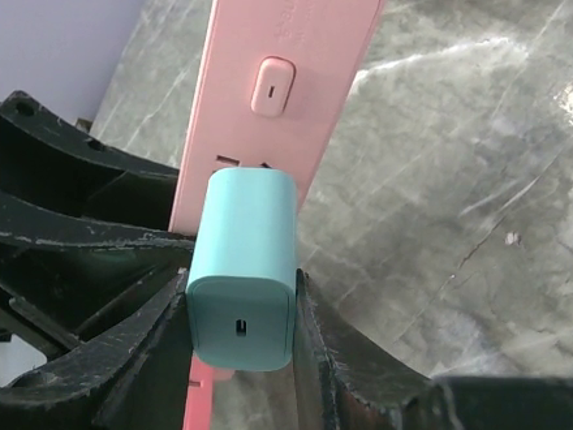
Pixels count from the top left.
The true width of the teal plug is 2.6 cm.
The length of the teal plug is about 5.7 cm.
Seen from the camera, the teal plug lies at a depth of 12.3 cm.
